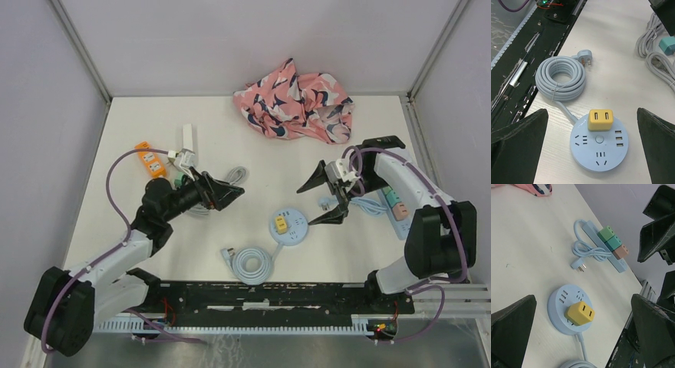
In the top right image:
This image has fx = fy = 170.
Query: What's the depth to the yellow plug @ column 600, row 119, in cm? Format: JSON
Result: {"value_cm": 27.3}
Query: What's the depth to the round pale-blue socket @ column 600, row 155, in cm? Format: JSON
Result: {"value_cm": 29.0}
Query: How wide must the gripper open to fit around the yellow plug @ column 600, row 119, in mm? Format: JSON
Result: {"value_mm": 42}
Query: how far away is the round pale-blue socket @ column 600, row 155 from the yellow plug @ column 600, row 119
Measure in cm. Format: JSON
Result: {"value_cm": 6.8}
